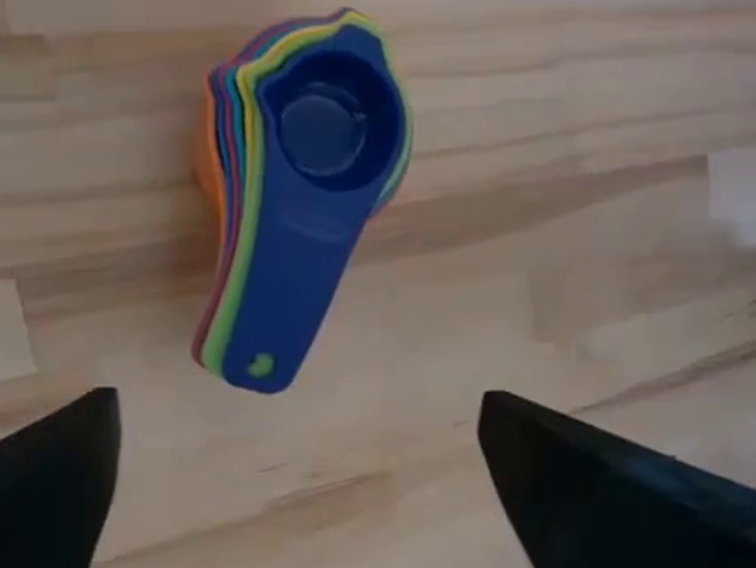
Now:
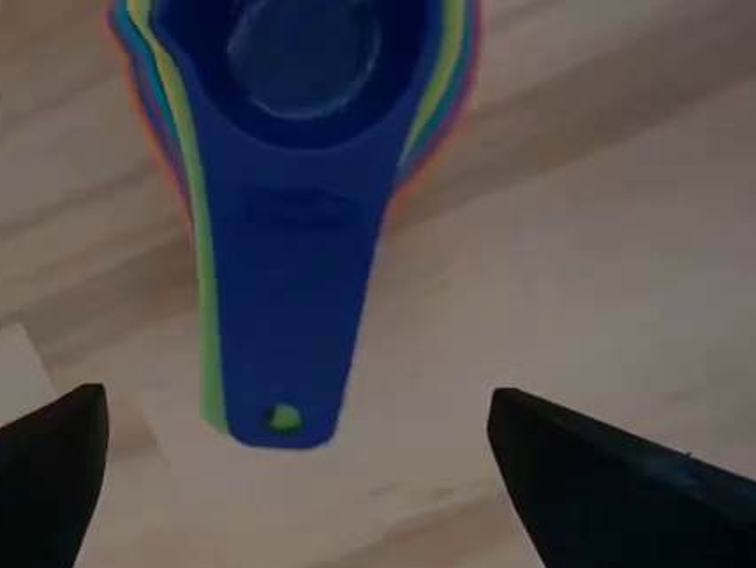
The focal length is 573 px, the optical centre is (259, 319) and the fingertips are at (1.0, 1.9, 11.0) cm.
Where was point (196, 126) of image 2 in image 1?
[264, 158]
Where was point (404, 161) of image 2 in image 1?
[371, 213]
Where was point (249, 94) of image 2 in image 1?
[290, 150]
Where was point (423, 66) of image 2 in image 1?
[391, 161]
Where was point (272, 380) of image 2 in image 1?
[264, 335]
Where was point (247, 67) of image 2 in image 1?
[290, 133]
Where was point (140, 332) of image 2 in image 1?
[115, 307]
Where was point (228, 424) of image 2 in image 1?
[222, 364]
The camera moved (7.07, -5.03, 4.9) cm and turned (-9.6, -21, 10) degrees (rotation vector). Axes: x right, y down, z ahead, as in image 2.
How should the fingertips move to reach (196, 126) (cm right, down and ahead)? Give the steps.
Same point in image 1: (264, 158)
Lens distortion: small
Corrected for the turn = (264, 158) rotated by (9.6, 21, -10) degrees = (449, 14)
Parallax in x = 449 − 196 = 253 px
Pixels from centre = 449 − 259 = 190 px
Depth = (focal length × move right − pixels from centre × move ahead) / parallax = (573 × 7.07 − 190 × 4.9) / 253 = (4051.11 − 931) / 253 = 3120.11 / 253 = 12.3 cm
Right of the camera = (x − centre x) × depth / focal length = (196 − 259) × 12.3 / 573 = -1.4 cm
Down from the camera = (y − centre y) × depth / focal length = (126 − 319) × 12.3 / 573 = -4.1 cm
From the fingertips = (right, down, depth) − fingertips = (-1.4, -4.1, 12.3) − (1.0, 1.9, 11.0) = (-2.4, -6.0, 1.3) cm
Is that point where the fingertips would close? no
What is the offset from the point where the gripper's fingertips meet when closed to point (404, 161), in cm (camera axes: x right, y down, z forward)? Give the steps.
Same point in image 1: (371, 213)
Lens distortion: small
Corrected for the turn = (371, 213) rotated by (9.6, 21, -10) degrees = (595, 40)
Parallax in x = 595 − 404 = 191 px
Pixels from centre = 595 − 259 = 336 px
Depth = (focal length × move right − pixels from centre × move ahead) / parallax = (573 × 7.07 − 336 × 4.9) / 191 = (4051.11 − 1646.4) / 191 = 2404.71 / 191 = 12.6 cm
Right of the camera = (x − centre x) × depth / focal length = (404 − 259) × 12.6 / 573 = 3.2 cm
Down from the camera = (y − centre y) × depth / focal length = (161 − 319) × 12.6 / 573 = -3.5 cm
From the fingertips = (right, down, depth) − fingertips = (3.2, -3.5, 12.6) − (1.0, 1.9, 11.0) = (2.2, -5.4, 1.6) cm
Is that point where the fingertips would close? no
